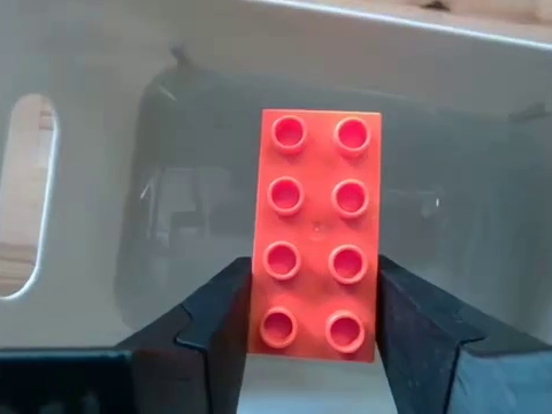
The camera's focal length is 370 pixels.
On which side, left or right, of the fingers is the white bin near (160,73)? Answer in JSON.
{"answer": "left"}
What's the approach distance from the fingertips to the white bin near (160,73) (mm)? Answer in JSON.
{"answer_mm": 75}
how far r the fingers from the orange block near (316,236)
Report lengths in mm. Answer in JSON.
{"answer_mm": 18}
